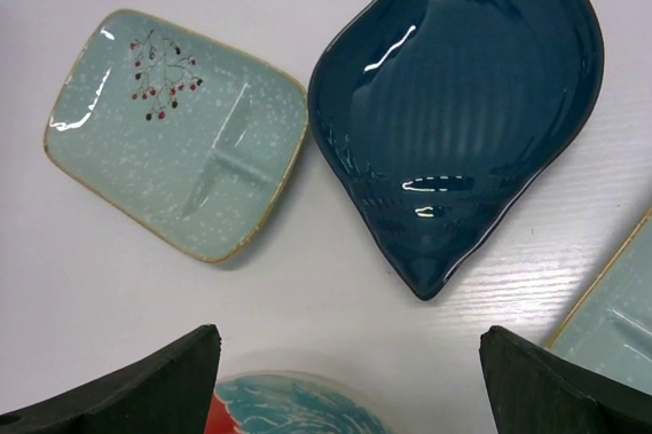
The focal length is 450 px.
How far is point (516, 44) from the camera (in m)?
0.252
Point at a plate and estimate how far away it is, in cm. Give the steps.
Pixel: (178, 126)
Endpoints: (130, 214), (223, 44)
Size in the image = sqrt((223 - 130)**2 + (214 - 44)**2) = 194 px
Physical size ~ 13.9 cm
Distance from the camera = focal length * physical size / size in the image = 450 * 13.9 / 194 = 32.2 cm
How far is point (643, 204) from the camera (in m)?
0.237
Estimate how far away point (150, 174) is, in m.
0.338
